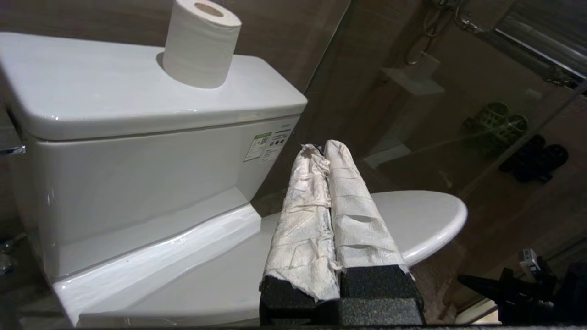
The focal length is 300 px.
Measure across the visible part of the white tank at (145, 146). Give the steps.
Physical size ≈ 32.3 cm
Opposite edges: (135, 249), (155, 47)
Size in pixels = sqrt((155 - 135)^2 + (249 - 47)^2) = 203 px
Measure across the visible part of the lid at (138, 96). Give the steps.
Physical size ≈ 37.5 cm
Opposite edges: (8, 84), (301, 112)
Size in pixels = sqrt((301 - 8)^2 + (112 - 84)^2) = 294 px
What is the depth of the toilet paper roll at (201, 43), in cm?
38.1
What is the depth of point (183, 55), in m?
0.385
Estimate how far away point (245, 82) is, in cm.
48.3
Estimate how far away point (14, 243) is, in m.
0.625
